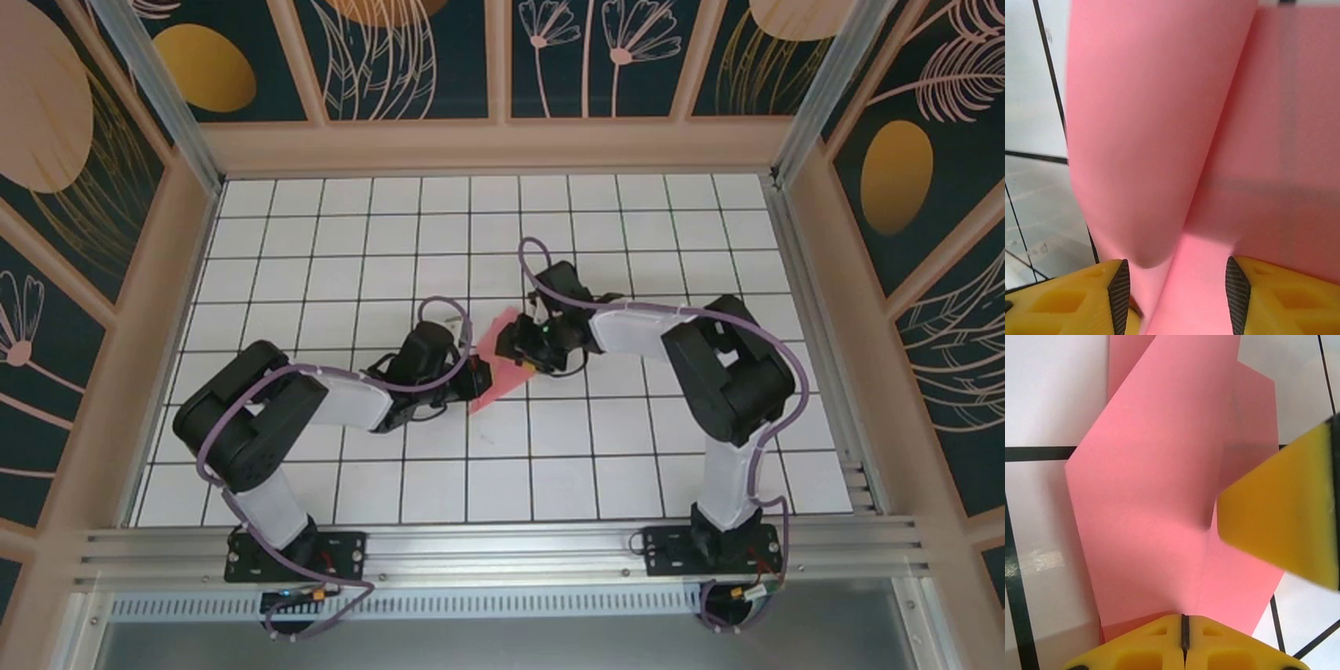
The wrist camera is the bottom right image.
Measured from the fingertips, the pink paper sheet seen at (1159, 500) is 1.6in away.
